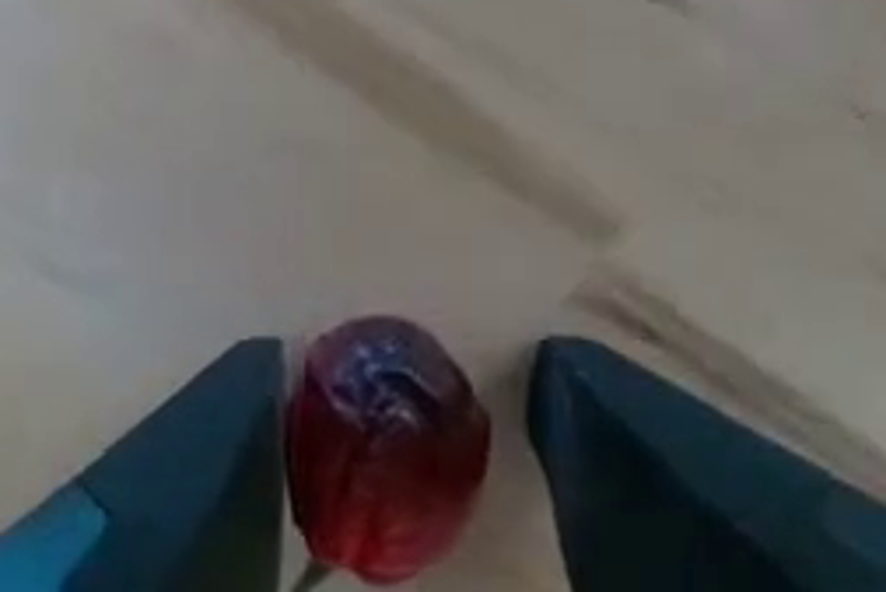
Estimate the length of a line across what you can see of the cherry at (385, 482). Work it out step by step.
Physical size ≈ 2.3 cm
Endpoints: (380, 584), (394, 315)
Size in the image = √((394 − 380)² + (584 − 315)²) = 269 px
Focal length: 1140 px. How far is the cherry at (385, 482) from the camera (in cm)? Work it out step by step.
Distance = focal length × physical size / size in the image = 1140 × 2.3 / 269 = 9.7 cm
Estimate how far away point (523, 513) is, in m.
0.111
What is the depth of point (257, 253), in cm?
10.6
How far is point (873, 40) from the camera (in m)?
0.097
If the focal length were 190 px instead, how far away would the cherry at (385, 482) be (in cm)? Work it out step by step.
Distance = focal length × physical size / size in the image = 190 × 2.3 / 269 = 1.6 cm
